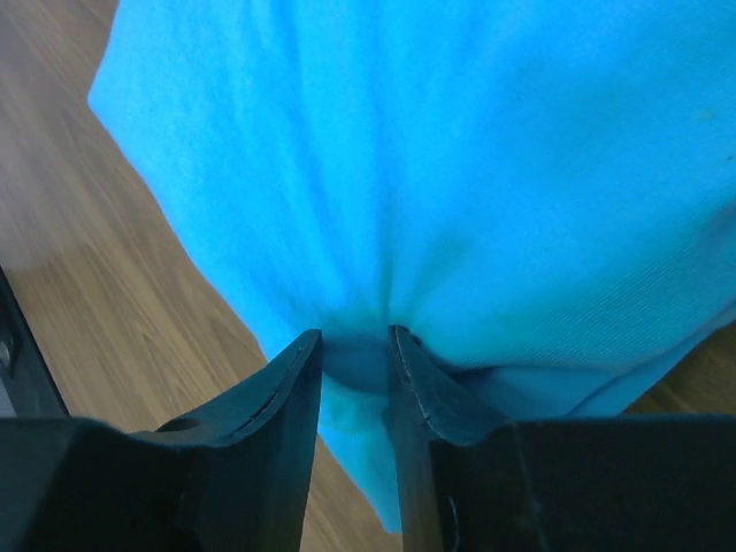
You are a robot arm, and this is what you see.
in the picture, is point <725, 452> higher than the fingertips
no
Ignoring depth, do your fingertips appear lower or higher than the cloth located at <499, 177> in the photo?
lower
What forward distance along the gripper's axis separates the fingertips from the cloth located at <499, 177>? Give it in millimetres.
11 mm
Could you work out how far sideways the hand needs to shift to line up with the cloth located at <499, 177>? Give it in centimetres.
3.8 cm right
